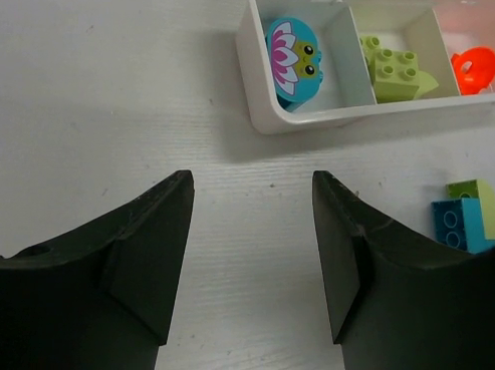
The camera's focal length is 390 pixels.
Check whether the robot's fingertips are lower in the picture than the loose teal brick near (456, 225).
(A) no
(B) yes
(A)
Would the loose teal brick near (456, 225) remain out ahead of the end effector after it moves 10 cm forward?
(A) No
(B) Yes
(A)
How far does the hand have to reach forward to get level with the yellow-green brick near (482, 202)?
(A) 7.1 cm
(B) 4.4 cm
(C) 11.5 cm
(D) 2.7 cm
(A)
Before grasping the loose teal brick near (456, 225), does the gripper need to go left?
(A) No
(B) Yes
(A)
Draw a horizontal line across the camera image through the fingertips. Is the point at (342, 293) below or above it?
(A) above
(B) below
(B)
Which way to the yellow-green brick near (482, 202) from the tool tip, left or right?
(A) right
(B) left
(A)
